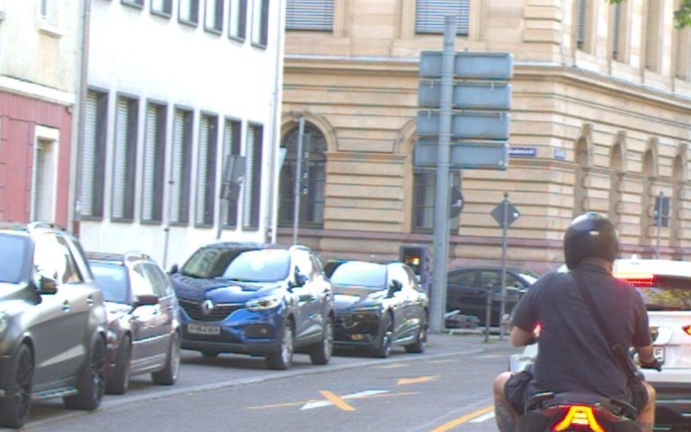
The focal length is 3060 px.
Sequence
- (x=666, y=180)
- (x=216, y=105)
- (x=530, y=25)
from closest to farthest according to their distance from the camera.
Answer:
(x=216, y=105), (x=530, y=25), (x=666, y=180)

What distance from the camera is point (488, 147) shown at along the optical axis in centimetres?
5758

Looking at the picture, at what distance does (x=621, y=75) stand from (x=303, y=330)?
35.0m

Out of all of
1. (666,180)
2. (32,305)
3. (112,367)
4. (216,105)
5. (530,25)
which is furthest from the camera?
(666,180)

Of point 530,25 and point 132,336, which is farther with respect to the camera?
point 530,25

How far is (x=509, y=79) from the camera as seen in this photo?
189ft

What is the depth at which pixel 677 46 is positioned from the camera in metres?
79.2

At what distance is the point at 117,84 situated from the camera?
4705 centimetres

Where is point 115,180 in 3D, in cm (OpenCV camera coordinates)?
(-361, -55, 4791)

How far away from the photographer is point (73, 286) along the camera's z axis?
85.6ft

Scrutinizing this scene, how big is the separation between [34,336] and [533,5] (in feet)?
154

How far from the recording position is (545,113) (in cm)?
7073

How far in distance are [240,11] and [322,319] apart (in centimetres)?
1613

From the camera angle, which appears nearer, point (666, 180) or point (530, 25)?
point (530, 25)

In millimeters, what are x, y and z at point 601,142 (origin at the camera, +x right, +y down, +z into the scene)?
(6073, -1732, 72428)

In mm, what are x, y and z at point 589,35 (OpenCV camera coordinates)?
(5716, -4199, 71485)

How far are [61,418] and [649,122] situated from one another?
5172 cm

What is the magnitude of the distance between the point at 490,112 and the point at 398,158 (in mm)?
14247

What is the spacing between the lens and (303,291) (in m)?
39.3

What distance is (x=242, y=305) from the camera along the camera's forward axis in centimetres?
3875

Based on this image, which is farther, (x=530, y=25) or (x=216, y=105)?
(x=530, y=25)

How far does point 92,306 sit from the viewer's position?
1056 inches

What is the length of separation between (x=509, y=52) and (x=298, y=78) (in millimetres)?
4407
